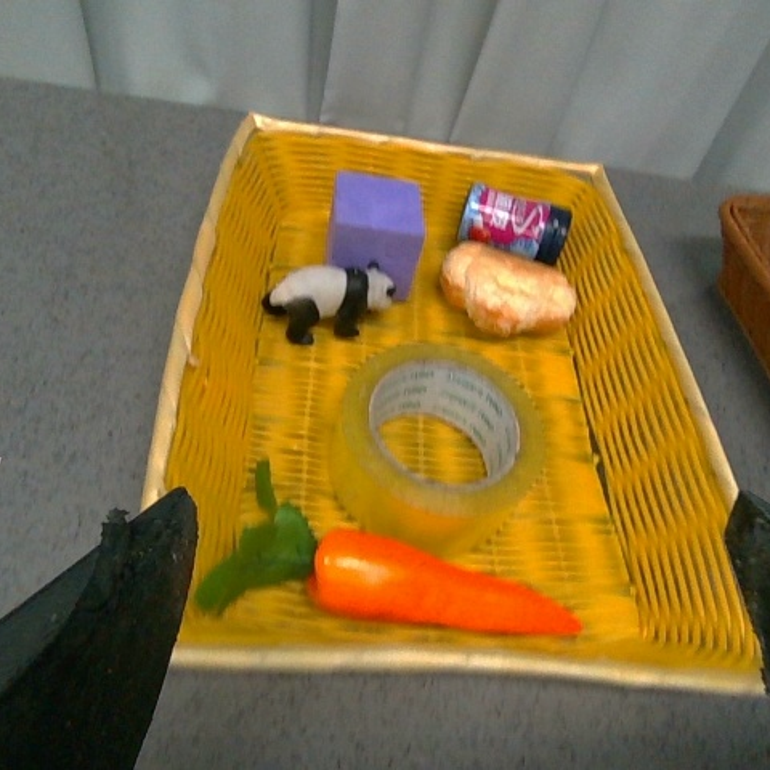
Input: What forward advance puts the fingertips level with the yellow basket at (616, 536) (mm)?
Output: 203
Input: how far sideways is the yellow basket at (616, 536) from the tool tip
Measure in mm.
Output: right 119
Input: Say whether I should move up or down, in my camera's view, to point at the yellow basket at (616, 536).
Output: down
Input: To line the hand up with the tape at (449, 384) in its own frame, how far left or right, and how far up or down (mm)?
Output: right 21, down 114
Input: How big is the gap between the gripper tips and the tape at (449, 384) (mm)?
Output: 272
